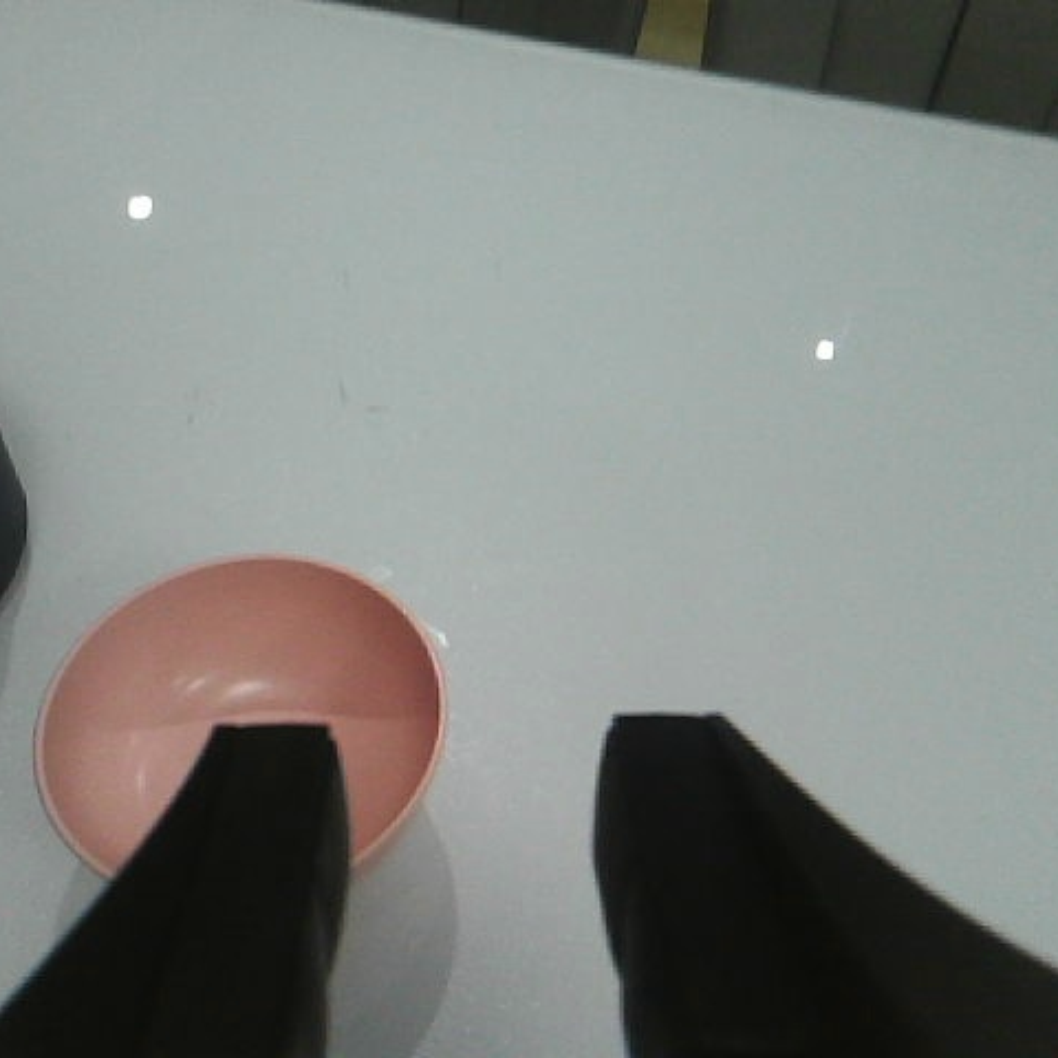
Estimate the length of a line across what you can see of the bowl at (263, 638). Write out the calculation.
Actual span ≈ 13.3 cm
Opposite edges: (38, 723), (443, 702)
Apparent span = √((443 − 38)² + (723 − 702)²) = 406 px
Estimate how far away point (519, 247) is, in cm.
63.9
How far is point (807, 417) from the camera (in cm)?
54.1
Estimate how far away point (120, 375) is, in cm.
56.0
